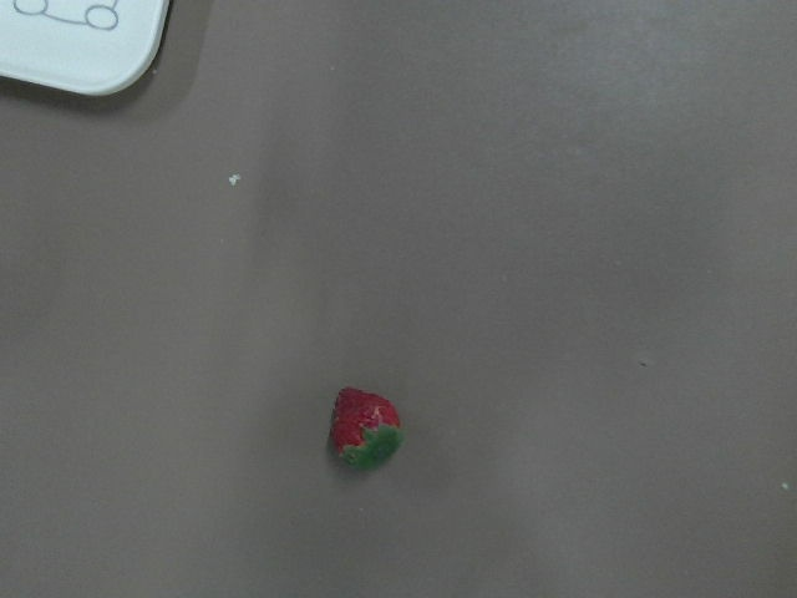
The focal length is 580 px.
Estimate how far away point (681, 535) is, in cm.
26.4
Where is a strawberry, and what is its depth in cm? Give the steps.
Position in the image: (366, 435)
Edge pixels: (357, 468), (375, 394)
Apparent size = √((375 - 357)² + (468 - 394)²) = 76 px
Physical size ≈ 3.3 cm
Depth = focal length · physical size / apparent size = 580 · 3.3 / 76 = 25.2 cm
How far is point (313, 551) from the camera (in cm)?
28.5
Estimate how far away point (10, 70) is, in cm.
29.5
